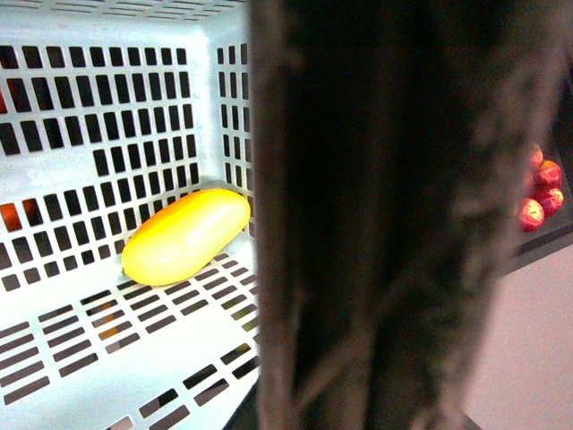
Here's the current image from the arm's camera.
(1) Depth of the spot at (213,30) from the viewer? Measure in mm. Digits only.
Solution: 279
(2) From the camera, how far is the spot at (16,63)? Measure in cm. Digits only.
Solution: 22.8
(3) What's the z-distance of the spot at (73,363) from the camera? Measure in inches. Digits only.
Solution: 9.5
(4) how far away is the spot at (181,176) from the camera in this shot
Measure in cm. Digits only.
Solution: 32.7
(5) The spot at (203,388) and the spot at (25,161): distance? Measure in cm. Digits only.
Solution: 19.6
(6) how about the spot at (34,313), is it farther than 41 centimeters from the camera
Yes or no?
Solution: No
